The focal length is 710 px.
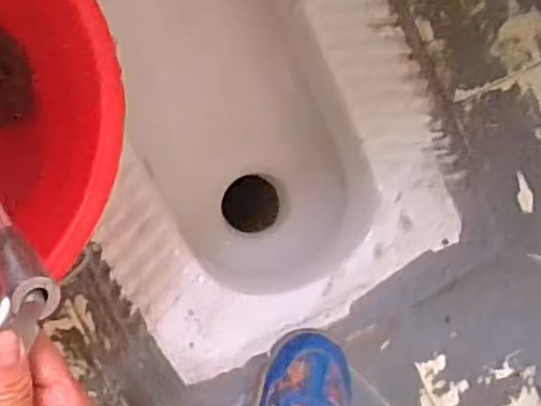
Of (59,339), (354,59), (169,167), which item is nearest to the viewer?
(59,339)

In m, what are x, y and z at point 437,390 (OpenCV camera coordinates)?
(0.175, 0.199, 0.793)

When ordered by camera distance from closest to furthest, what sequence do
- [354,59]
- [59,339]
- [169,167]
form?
[59,339] → [354,59] → [169,167]

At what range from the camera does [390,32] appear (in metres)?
0.761

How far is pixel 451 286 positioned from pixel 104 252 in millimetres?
377

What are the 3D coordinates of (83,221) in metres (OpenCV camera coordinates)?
(-0.117, 0.012, 0.432)

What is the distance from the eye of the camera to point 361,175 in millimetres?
784

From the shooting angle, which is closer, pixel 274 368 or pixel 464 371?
pixel 274 368

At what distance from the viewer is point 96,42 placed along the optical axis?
42.6 centimetres

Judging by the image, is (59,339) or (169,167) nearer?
(59,339)

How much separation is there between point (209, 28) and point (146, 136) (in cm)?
14.7

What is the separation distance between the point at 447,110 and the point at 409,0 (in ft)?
0.407

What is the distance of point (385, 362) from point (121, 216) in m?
0.321

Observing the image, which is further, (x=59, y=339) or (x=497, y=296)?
(x=497, y=296)

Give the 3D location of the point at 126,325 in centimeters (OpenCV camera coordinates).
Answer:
(-14.8, 12.4, 71.4)

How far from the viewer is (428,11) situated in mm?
768

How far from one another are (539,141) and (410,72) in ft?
0.528

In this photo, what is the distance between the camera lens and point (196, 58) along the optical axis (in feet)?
2.659

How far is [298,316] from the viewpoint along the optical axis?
75.7cm

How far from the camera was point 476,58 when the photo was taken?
2.547 feet

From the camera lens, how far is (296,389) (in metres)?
0.717

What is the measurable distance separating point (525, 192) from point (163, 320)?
41.5cm

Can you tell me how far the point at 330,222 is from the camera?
840mm
